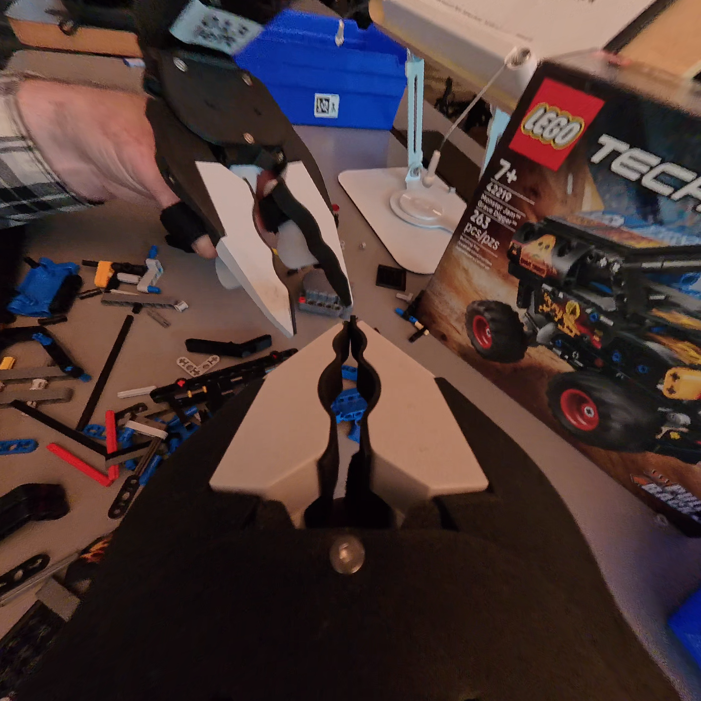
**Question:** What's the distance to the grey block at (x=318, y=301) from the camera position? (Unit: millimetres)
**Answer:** roughly 265 mm

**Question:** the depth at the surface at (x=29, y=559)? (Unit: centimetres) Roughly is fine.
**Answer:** roughly 15 cm

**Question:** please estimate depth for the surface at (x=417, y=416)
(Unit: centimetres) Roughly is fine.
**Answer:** roughly 8 cm

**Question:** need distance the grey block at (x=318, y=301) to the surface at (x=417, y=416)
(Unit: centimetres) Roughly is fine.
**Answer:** roughly 20 cm

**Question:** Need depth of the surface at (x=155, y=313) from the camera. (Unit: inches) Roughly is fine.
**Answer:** roughly 10 in

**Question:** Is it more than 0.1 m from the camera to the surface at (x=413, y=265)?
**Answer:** yes

